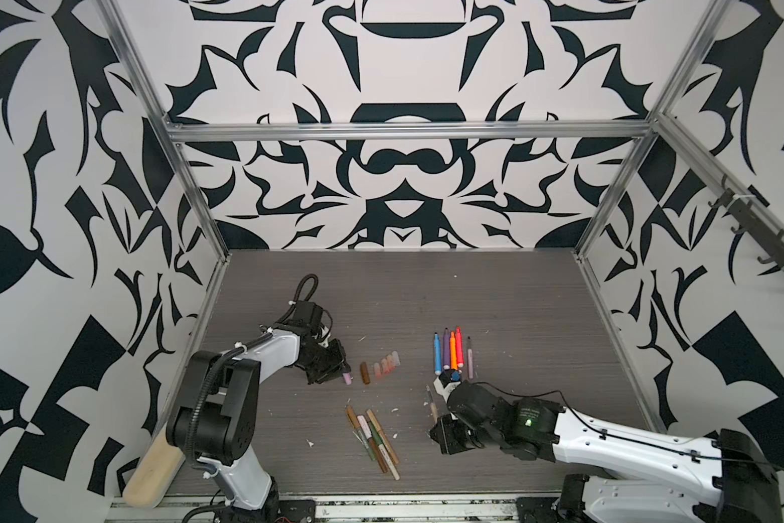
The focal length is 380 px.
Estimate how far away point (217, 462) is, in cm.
49.6
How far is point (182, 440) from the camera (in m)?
0.473
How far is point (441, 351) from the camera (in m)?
0.995
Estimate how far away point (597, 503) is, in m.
0.613
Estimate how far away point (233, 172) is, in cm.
105.5
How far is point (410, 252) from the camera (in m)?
1.247
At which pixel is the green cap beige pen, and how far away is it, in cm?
(384, 452), 83.0 cm
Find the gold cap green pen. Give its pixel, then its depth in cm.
(351, 416), 88.4 cm
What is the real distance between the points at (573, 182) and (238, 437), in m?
1.070
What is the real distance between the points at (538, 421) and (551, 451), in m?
0.042
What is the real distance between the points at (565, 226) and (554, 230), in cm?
3.5
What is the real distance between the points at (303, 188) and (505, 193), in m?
0.593
